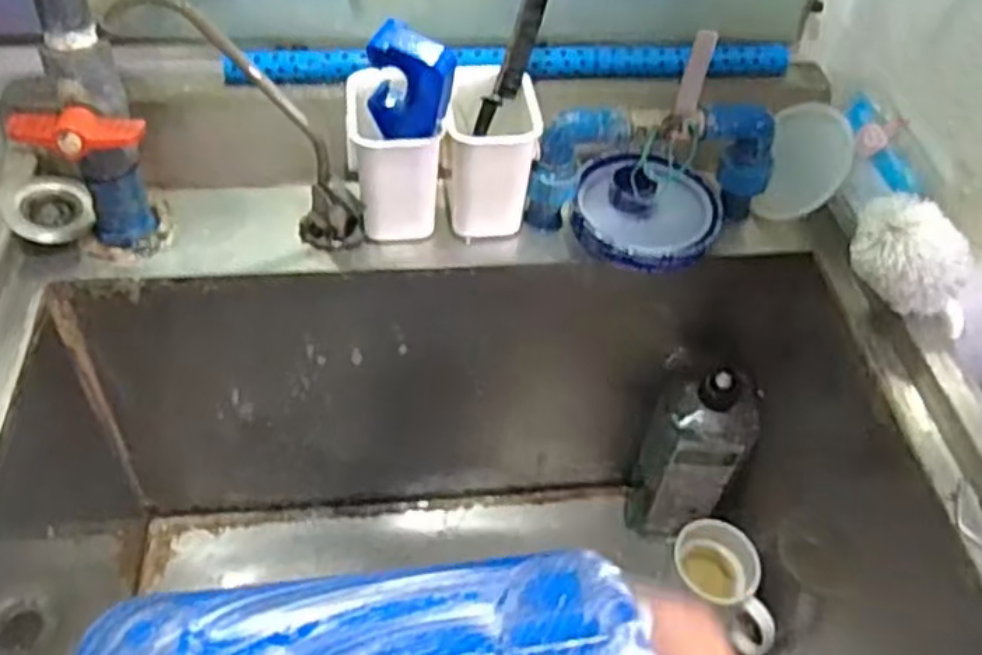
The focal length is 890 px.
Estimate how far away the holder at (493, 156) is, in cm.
72.0
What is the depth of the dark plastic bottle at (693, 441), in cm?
87.4
